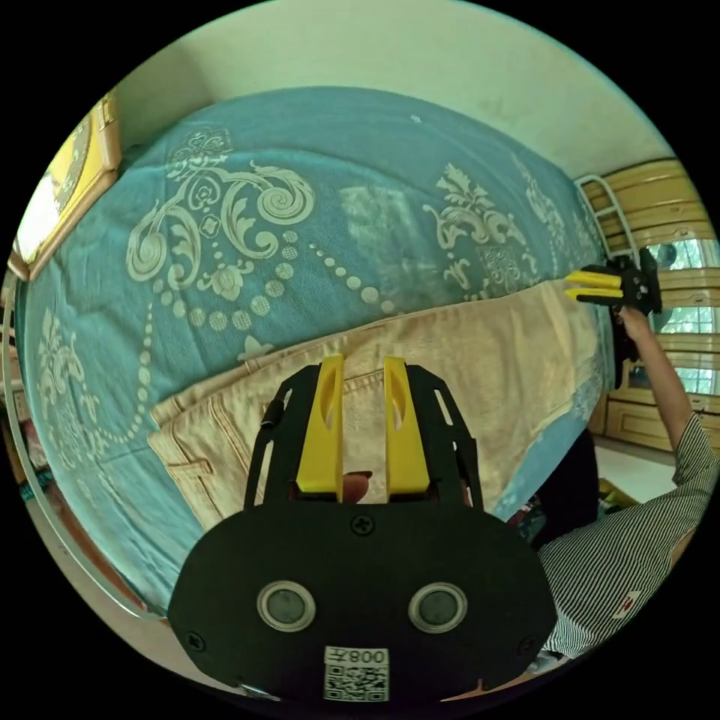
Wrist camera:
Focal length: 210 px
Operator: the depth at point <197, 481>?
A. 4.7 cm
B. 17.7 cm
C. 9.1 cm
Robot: B. 17.7 cm
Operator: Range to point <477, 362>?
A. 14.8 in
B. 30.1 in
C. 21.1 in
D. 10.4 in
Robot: D. 10.4 in
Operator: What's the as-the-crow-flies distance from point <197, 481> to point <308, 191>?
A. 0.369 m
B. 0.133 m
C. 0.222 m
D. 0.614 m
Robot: A. 0.369 m
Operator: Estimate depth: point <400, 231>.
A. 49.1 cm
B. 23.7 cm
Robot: B. 23.7 cm
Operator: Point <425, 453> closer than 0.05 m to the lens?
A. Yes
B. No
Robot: B. No
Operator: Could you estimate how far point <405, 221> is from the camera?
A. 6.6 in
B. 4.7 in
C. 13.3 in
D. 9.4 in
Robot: D. 9.4 in
